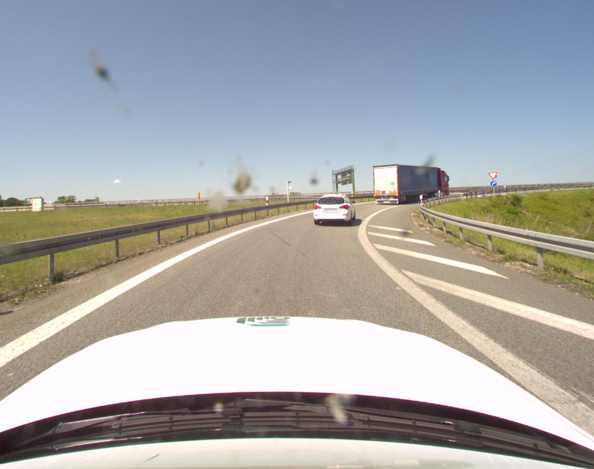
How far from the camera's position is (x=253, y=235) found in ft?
38.3

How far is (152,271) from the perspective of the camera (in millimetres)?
6339

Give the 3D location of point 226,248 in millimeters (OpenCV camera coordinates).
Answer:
(-1996, 370, 9087)

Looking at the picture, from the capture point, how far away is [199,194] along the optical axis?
1937 inches

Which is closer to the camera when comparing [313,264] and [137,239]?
[313,264]

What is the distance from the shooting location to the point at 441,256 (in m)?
8.51

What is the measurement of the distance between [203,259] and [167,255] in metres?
1.03

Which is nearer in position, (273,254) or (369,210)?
(273,254)

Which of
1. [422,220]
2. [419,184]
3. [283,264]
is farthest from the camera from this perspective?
[419,184]

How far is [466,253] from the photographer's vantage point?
360 inches

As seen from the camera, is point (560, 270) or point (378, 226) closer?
point (560, 270)

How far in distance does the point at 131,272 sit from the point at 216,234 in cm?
581

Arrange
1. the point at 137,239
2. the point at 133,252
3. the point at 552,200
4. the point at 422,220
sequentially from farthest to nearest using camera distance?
the point at 552,200 → the point at 422,220 → the point at 137,239 → the point at 133,252

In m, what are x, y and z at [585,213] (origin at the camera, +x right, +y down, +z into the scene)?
(31.53, -2.61, 40.37)

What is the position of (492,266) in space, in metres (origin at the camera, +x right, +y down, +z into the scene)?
(4.04, 0.62, 7.59)

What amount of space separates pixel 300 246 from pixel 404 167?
27.9 meters

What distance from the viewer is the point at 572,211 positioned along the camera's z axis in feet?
138

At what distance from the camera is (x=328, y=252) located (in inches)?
340

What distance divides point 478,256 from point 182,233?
936 cm

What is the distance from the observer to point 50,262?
23.3 feet

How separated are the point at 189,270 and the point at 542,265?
7273 mm

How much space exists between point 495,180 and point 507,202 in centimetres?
708

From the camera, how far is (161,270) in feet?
21.0
